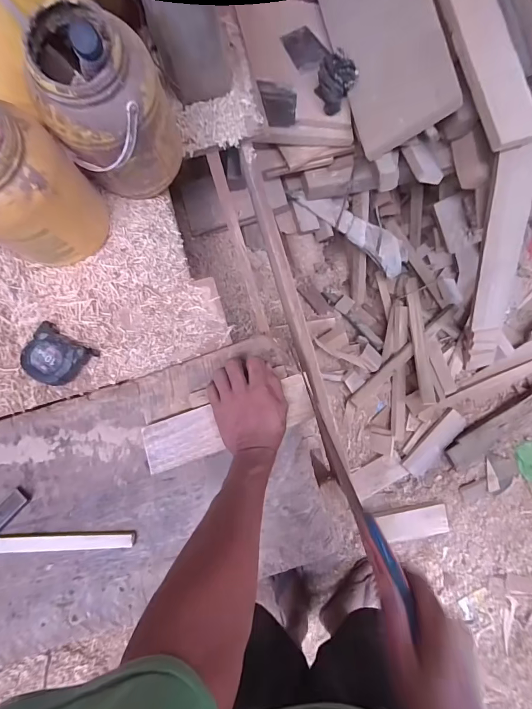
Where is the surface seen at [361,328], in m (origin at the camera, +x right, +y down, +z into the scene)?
(0.323, -0.084, 1.167)

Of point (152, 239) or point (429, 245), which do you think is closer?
point (152, 239)

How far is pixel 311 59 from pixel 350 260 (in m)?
0.521

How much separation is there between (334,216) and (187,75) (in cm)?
50.9

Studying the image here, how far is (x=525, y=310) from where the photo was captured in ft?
3.840

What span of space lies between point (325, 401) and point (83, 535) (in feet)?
1.444

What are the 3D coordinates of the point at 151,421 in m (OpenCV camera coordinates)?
(-0.180, 0.109, 0.554)

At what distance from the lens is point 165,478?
538 mm

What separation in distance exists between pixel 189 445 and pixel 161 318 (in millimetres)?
223

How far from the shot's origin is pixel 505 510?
114.8 cm

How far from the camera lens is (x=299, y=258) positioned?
39.41 inches

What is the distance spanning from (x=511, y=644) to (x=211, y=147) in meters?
1.748

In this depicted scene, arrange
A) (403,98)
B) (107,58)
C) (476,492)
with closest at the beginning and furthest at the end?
1. (107,58)
2. (403,98)
3. (476,492)

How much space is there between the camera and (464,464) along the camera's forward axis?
1115 millimetres

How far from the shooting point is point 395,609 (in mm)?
318

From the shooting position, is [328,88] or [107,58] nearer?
[107,58]

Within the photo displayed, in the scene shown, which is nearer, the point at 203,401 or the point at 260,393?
the point at 260,393

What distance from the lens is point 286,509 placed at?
52.9 centimetres

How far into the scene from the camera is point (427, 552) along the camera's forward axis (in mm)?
1162

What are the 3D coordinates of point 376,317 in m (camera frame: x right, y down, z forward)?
(0.387, -0.123, 1.202)

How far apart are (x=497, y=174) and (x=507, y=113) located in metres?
0.109

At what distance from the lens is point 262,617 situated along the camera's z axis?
2.755ft

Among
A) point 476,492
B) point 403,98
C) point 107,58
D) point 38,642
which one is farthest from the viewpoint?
point 476,492
